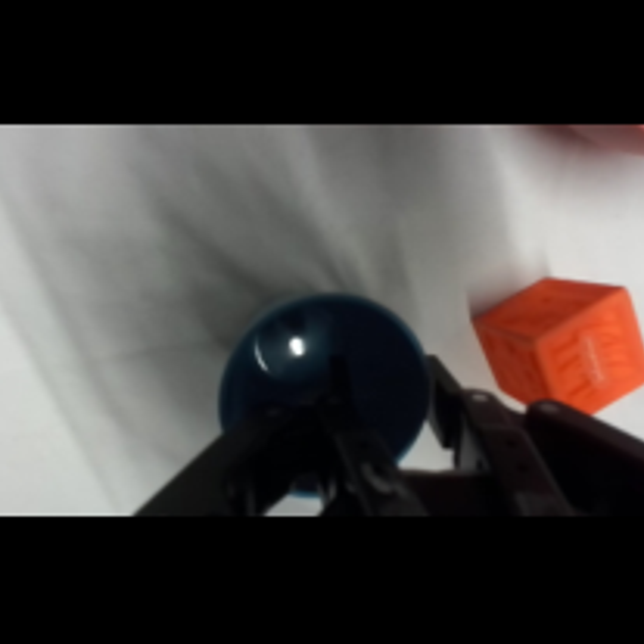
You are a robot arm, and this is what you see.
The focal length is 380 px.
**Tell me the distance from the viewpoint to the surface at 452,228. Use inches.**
8.3 inches

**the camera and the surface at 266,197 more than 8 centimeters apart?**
yes

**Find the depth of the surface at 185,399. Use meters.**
0.206 meters

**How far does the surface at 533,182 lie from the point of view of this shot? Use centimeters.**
21.4 centimeters

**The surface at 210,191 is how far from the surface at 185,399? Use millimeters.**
111 millimeters

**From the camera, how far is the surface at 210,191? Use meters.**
0.187 meters

